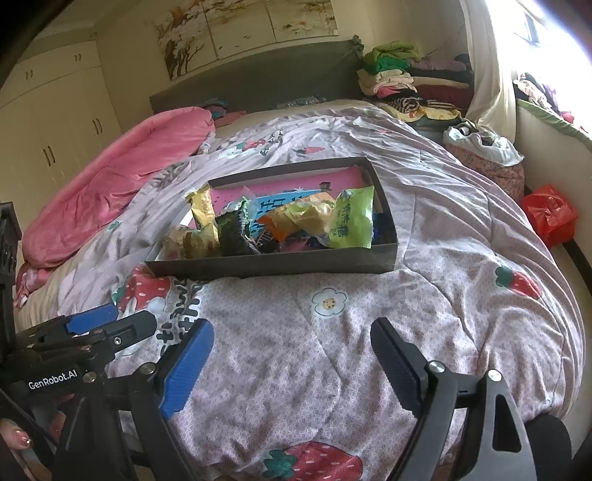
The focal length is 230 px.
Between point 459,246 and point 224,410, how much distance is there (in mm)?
287

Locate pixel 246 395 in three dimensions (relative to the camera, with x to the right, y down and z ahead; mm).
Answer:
(-37, 106, 152)

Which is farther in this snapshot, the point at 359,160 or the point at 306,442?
the point at 359,160

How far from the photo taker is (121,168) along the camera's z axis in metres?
0.59

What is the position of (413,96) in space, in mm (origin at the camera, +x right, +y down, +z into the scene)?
(824, -1122, 1104)

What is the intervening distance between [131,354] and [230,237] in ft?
0.57

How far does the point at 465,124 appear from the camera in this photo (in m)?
0.96

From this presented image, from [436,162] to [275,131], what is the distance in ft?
1.89

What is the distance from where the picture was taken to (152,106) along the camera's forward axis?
5.632ft

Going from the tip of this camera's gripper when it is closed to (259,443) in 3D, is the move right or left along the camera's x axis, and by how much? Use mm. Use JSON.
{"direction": "left", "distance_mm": 25}

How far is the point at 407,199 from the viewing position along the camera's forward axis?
27.9 cm

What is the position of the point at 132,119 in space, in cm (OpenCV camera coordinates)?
(-193.4, -167.7, 181.6)

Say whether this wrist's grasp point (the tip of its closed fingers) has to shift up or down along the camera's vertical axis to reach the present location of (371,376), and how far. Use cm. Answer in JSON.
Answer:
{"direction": "down", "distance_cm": 4.8}

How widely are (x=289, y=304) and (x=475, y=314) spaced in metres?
0.18

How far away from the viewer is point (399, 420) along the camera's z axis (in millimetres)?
115

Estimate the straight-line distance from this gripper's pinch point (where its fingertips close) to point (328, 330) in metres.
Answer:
0.06

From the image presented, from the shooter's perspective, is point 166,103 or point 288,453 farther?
point 166,103

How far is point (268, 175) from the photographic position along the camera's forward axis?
0.39 meters

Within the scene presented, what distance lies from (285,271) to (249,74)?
219.6cm

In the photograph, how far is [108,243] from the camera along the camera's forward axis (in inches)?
14.42

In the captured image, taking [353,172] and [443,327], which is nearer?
[443,327]

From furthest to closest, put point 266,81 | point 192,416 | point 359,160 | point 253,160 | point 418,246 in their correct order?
1. point 266,81
2. point 253,160
3. point 359,160
4. point 418,246
5. point 192,416

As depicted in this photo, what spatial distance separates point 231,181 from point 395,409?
1.392 ft

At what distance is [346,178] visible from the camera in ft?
1.12

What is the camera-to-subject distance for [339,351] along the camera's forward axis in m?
0.16

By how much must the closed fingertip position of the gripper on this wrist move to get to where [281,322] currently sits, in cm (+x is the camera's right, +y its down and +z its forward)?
(-1.2, 2.0, 6.8)

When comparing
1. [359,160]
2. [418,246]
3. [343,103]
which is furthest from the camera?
[343,103]
